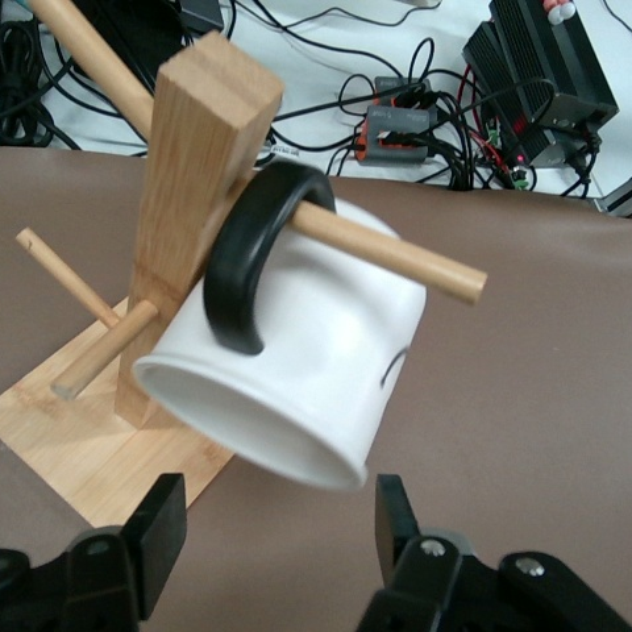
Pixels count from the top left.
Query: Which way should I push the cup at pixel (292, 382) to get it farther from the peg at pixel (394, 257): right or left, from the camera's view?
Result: Left.
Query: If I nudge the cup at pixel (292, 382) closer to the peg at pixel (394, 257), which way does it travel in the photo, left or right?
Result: Right.
